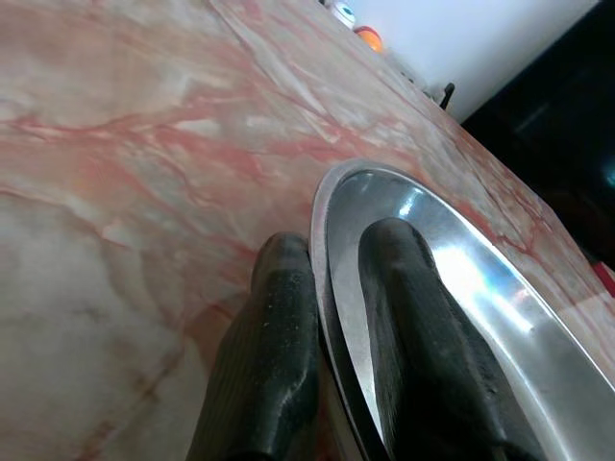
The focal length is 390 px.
Between the point at column 400, row 277 and the point at column 395, row 115, the one lying at greater depth is the point at column 395, row 115.
As the crow flies, the point at column 198, row 43 to the point at column 395, row 115 is 272 millimetres.
The point at column 354, row 167 sits deeper in the scene than the point at column 74, row 327, by 53 millimetres.
Looking through the camera, the point at column 198, row 43 is about 269 millimetres away.
The point at column 38, row 436 lies at roughly 93 millimetres from the camera.
A straight line from the point at column 354, row 167 to the point at column 436, row 279 would be 96 millimetres long.
As far as I can tell, the point at column 436, row 279 is 77 millimetres from the camera.
Going straight from the point at column 38, row 436 to the point at column 400, row 277 covers 94 millimetres.
